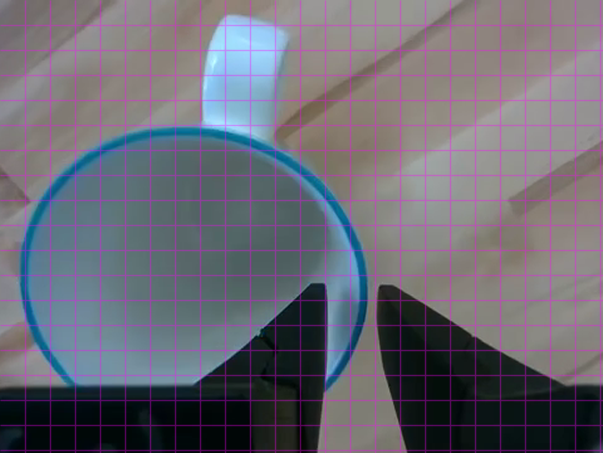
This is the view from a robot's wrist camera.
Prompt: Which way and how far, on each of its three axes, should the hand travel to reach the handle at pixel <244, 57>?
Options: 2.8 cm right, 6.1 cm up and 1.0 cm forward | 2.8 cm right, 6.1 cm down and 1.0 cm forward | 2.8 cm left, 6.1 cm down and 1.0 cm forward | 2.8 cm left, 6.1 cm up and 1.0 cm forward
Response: 2.8 cm left, 6.1 cm up and 1.0 cm forward

